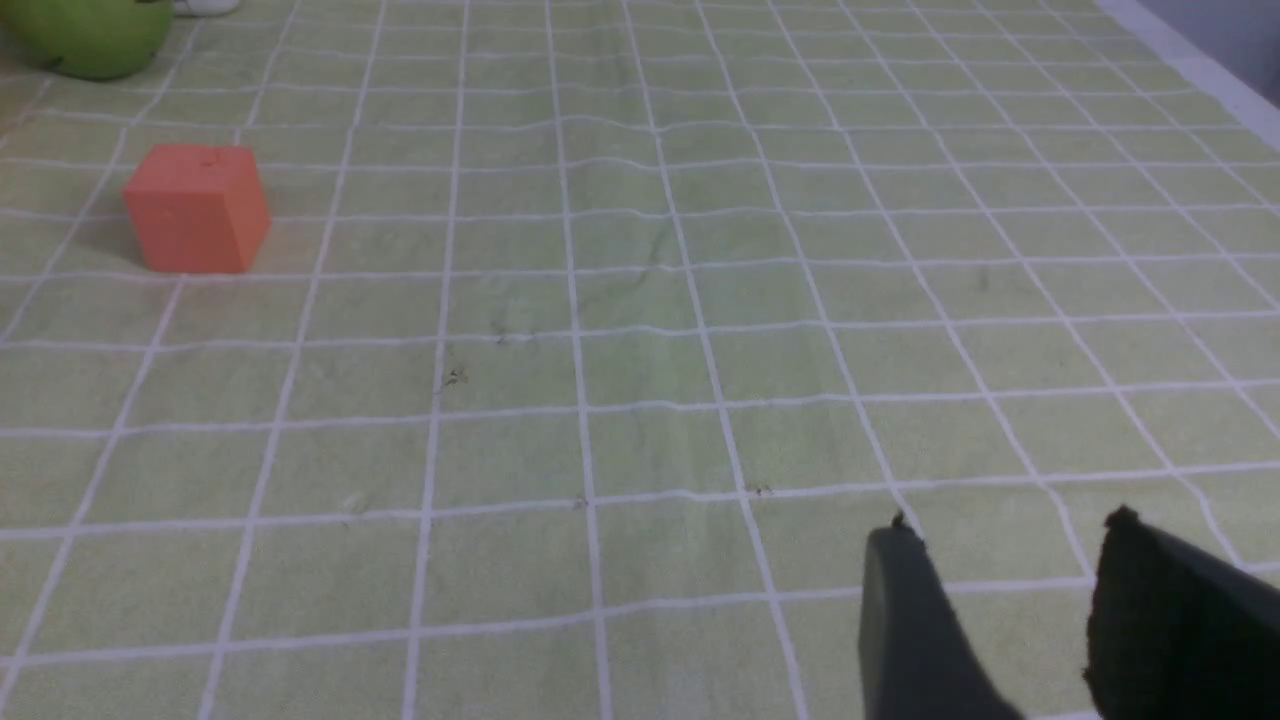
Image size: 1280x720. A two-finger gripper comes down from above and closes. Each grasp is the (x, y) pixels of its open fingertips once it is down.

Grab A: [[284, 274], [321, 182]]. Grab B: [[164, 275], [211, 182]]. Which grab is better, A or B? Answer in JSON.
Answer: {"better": "B", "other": "misses"}

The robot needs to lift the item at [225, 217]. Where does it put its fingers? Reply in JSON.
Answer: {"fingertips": [[141, 285], [266, 178]]}

